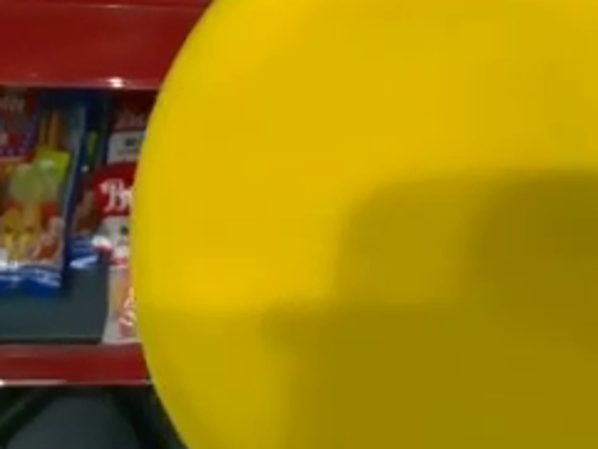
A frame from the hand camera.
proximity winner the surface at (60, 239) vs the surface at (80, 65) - The surface at (80, 65).
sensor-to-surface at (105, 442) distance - 1102 mm.
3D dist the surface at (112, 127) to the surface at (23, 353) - 228 mm.
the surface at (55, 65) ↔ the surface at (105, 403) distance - 823 mm.
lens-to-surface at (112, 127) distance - 828 mm.
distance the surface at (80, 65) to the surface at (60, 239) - 407 mm.
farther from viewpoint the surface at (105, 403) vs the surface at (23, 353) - The surface at (105, 403).
